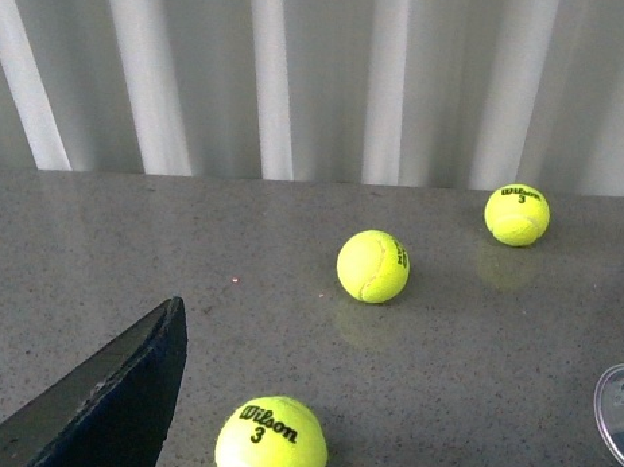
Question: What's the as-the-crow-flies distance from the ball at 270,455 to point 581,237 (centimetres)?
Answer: 46.8 centimetres

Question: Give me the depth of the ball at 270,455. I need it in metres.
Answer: 0.316 metres

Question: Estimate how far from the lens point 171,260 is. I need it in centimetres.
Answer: 56.5 centimetres

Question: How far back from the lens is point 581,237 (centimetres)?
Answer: 61.2 centimetres

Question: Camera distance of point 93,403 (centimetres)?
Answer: 7.4 centimetres

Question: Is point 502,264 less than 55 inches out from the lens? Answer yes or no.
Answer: yes

